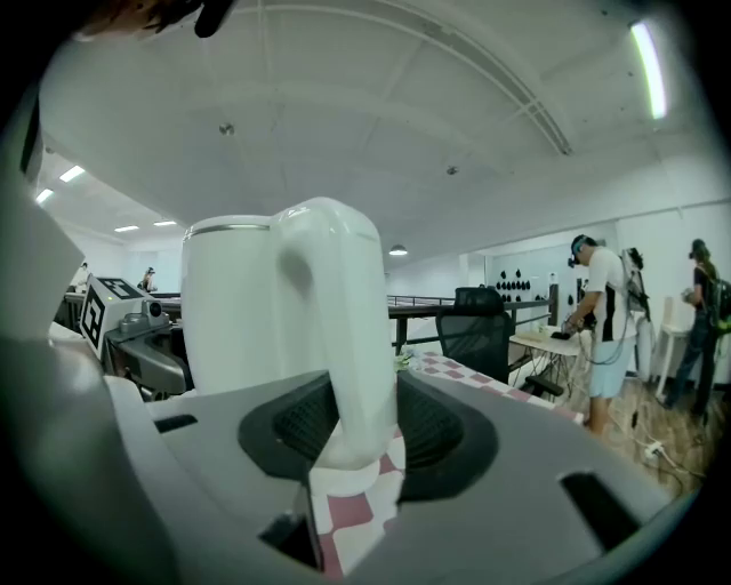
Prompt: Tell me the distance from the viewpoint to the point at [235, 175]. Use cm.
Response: 259.2cm

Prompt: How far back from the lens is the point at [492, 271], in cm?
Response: 465.3cm

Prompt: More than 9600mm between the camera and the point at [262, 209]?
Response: No

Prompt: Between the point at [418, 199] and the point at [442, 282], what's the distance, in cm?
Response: 248.9cm

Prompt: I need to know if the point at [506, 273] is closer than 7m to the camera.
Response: Yes

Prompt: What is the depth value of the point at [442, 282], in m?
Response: 4.950m

